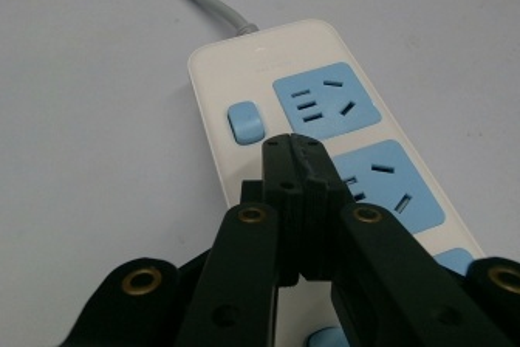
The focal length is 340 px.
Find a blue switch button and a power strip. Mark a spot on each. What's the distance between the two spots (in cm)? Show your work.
Blue switch button: at (246, 124), depth ~ 12.8 cm
Power strip: at (280, 81), depth ~ 14.0 cm
Difference across the image ~ 2.4 cm
Depth difference = 14.0 - 12.8 = 1.2 cm
Distance = sqrt(difference across the image**2 + depth difference**2) = sqrt(2.4**2 + 1.2**2) = 2.7 cm
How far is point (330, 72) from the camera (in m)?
0.141
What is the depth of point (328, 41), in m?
0.152
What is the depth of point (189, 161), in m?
0.157
